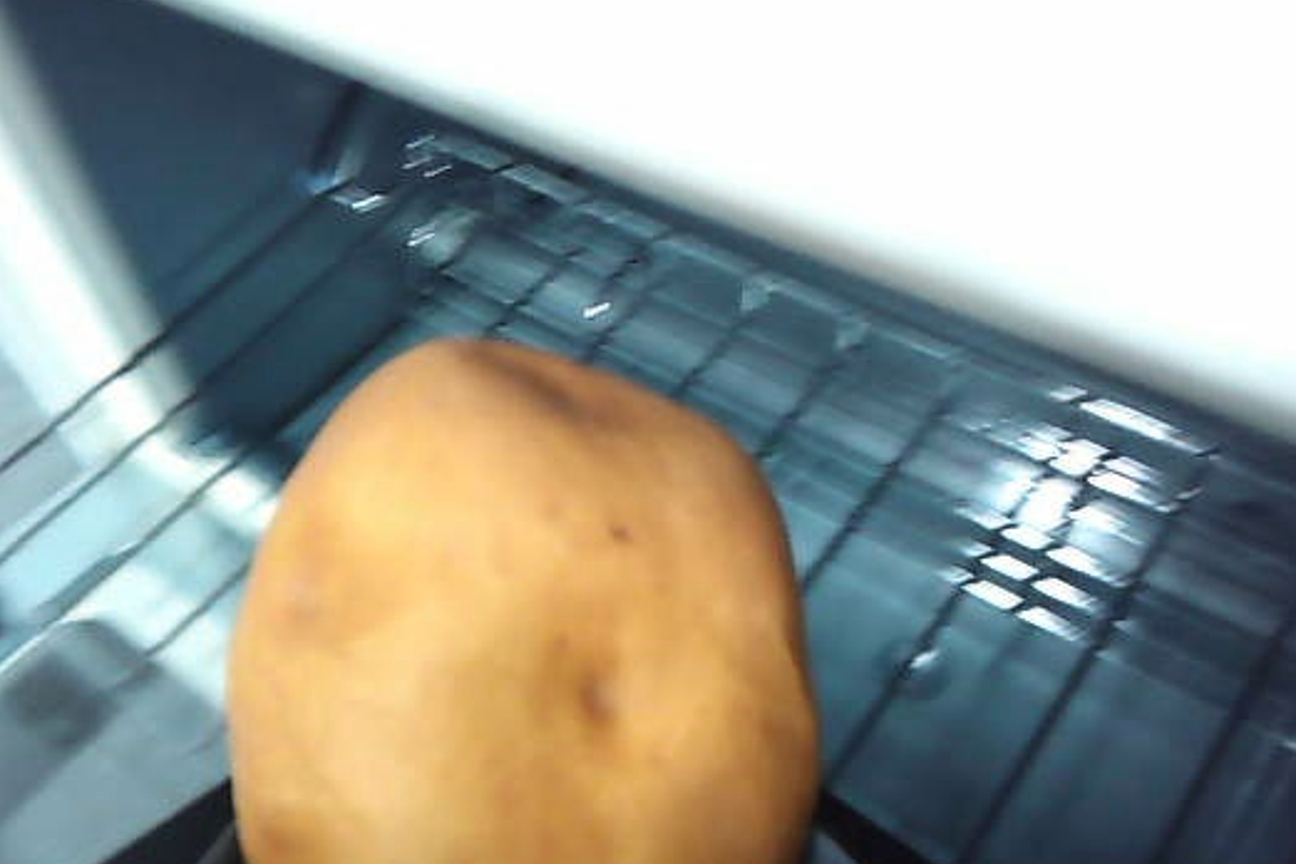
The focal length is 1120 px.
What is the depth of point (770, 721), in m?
0.099
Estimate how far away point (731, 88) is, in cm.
8.8
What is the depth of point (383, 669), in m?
0.090
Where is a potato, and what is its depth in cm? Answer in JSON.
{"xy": [530, 758], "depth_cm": 9.0}
